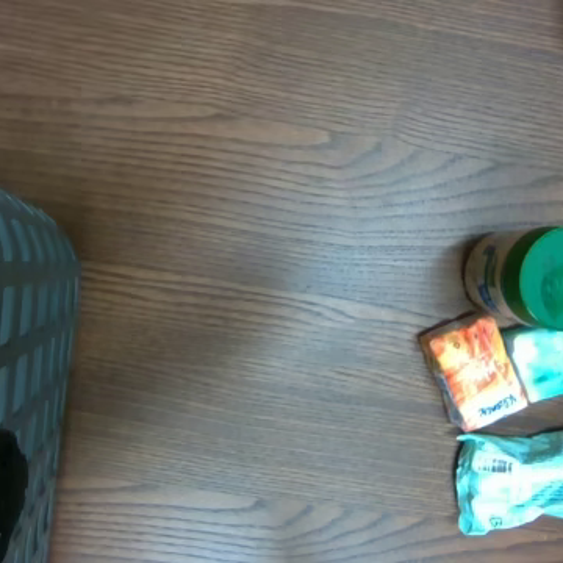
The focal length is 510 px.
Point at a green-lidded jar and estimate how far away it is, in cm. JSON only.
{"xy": [543, 272], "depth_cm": 30.8}
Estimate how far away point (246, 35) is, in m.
0.372
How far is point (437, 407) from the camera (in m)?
0.397
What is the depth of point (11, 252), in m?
0.216
